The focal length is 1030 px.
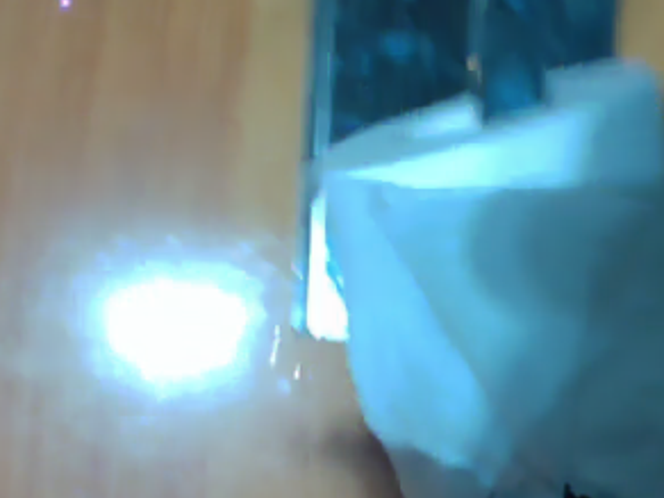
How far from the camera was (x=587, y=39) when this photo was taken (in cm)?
33.7

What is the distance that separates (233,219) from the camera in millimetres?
339

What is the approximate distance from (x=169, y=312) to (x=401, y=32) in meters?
0.118

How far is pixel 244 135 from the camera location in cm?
34.0

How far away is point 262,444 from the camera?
0.335m

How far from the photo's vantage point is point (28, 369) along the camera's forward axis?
0.335 meters

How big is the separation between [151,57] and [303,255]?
8.1 centimetres

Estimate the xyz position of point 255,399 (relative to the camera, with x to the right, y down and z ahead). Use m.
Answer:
(-0.025, 0.049, 0.336)

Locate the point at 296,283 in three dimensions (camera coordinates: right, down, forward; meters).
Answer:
(-0.012, 0.011, 0.338)

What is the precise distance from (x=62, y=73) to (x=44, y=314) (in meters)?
0.078

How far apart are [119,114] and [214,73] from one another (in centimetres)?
3.4

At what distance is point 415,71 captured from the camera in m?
0.337

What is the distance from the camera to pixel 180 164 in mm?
339

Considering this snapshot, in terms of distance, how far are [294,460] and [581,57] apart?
0.530 ft

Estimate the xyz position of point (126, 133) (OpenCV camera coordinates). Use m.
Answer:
(-0.067, -0.038, 0.340)

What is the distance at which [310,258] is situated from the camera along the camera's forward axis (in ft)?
1.108

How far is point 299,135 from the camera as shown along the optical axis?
13.38 inches
